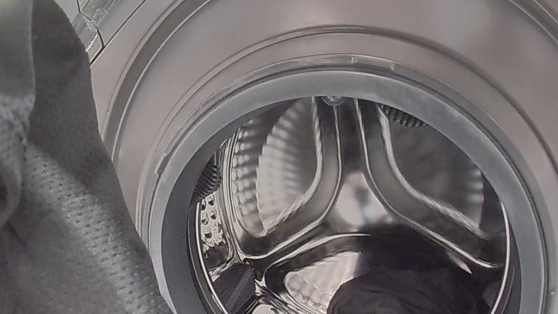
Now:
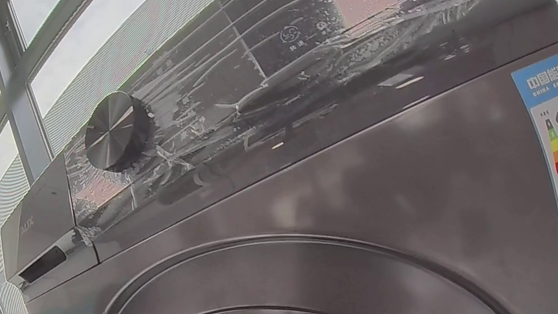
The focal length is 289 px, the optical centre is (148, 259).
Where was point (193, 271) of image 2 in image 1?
[200, 15]
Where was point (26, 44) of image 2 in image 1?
out of view
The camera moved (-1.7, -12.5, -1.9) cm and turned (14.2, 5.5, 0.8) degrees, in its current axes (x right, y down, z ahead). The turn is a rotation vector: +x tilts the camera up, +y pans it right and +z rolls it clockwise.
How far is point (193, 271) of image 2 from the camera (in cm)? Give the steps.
Same point in image 1: (200, 15)
Lens distortion: too large to triangulate
Depth ≈ 20.6 cm
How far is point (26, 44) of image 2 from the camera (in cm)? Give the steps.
Same point in image 1: out of view, so can't triangulate
Depth ≈ 145.5 cm
